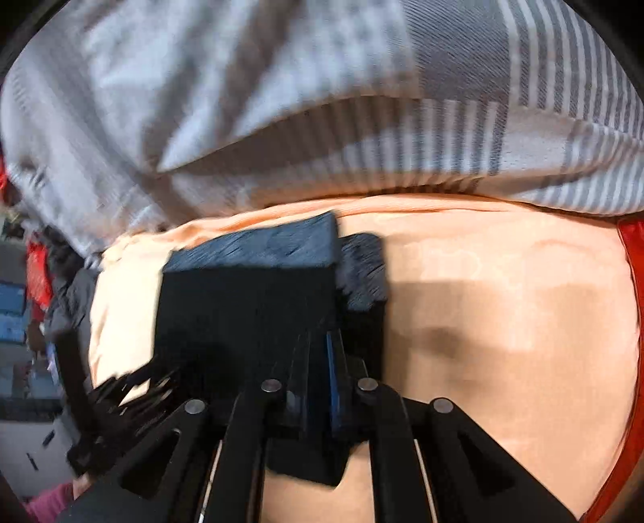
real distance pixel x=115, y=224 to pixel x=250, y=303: 38.0 cm
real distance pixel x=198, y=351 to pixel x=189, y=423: 15.7 cm
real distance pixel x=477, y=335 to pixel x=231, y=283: 20.8 cm
